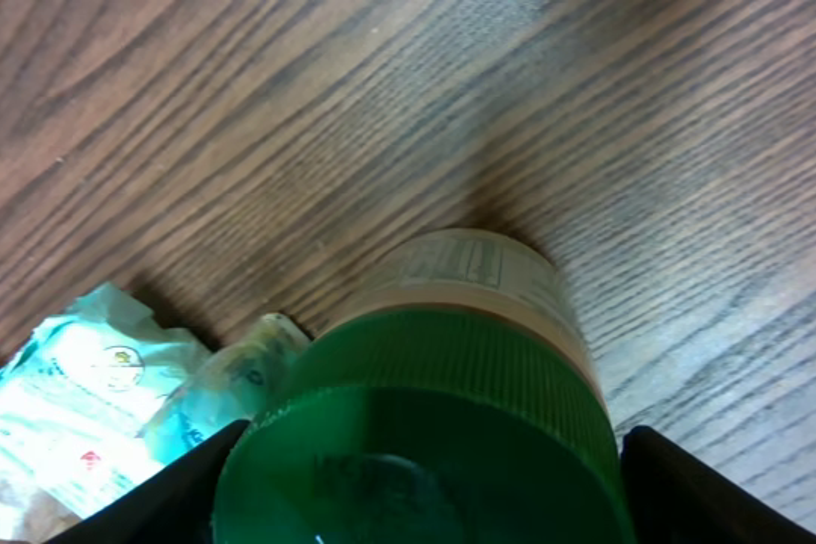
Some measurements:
How far to the side of the end effector does the green-lidded jar lie? [cm] 0.3 cm to the left
As viewed from the wrist camera, by how much is the green-lidded jar above or below the gripper's line? [cm] 2.4 cm up
What's the distance from my viewpoint to the green-lidded jar? [cm] About 6.4 cm
